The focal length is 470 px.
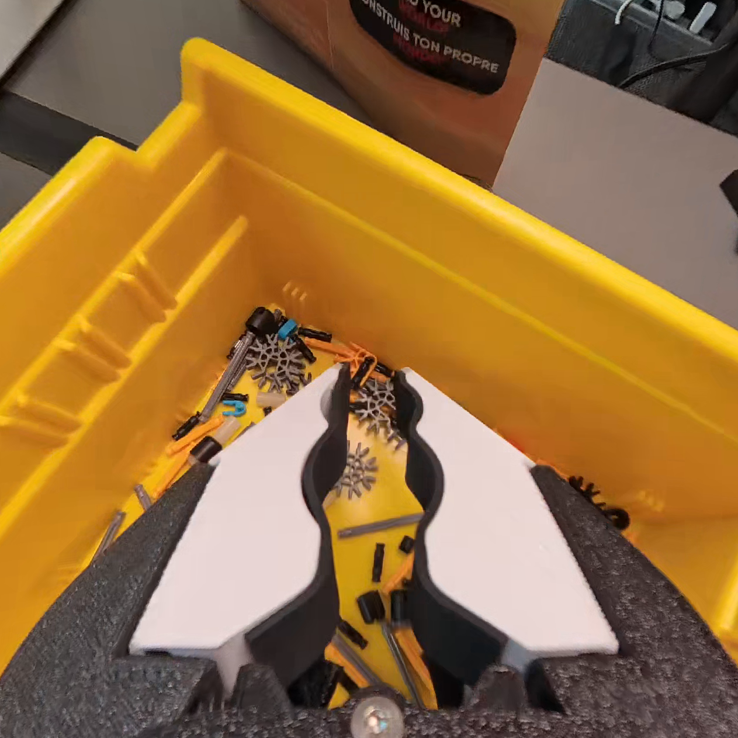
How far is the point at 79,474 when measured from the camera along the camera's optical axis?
0.148 meters

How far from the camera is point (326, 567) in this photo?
71 mm

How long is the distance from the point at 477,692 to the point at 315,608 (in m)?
0.025

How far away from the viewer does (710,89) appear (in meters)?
0.259

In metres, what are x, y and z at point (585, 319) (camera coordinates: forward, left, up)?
(0.120, -0.055, 0.011)

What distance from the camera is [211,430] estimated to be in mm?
191

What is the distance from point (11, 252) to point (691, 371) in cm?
15.5

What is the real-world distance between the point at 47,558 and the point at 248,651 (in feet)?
0.432

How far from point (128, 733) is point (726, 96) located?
1.149 feet

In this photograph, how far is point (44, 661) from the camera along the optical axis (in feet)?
0.190

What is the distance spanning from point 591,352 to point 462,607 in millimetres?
88

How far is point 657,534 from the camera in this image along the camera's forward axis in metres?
0.175

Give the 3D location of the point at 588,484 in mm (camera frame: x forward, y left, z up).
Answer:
(185, -90, -49)

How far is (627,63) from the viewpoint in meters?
1.254

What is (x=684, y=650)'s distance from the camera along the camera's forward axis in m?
0.058

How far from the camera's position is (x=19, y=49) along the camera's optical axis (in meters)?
0.248

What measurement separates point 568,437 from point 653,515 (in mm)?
50

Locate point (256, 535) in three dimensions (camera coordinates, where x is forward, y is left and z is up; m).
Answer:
(0.077, 0.019, -0.029)
